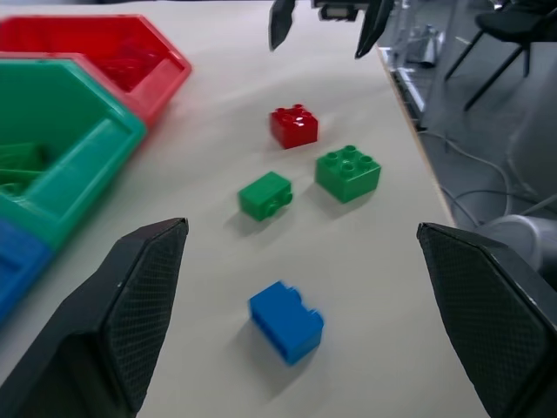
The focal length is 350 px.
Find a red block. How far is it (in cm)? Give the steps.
Position in the image: (294, 126)
Opposite edges: (272, 131), (315, 120)
Apparent span = sqrt((315 - 272)^2 + (131 - 120)^2) = 44 px
Real span: about 3.7 cm
Depth = focal length * real span / apparent span = 350 * 3.7 / 44 = 29.4 cm
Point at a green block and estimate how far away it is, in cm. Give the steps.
Position in the image: (346, 171)
Opposite edges: (325, 154), (371, 191)
Apparent span = sqrt((371 - 325)^2 + (191 - 154)^2) = 59 px
Real span: about 3.9 cm
Depth = focal length * real span / apparent span = 350 * 3.9 / 59 = 23.1 cm
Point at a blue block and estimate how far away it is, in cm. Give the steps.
Position in the image: (292, 328)
Opposite edges: (265, 290), (312, 349)
Apparent span = sqrt((312 - 265)^2 + (349 - 290)^2) = 75 px
Real span: about 3.4 cm
Depth = focal length * real span / apparent span = 350 * 3.4 / 75 = 15.9 cm
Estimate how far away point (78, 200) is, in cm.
19.1
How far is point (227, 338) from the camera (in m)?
0.156
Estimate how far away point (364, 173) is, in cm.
22.4
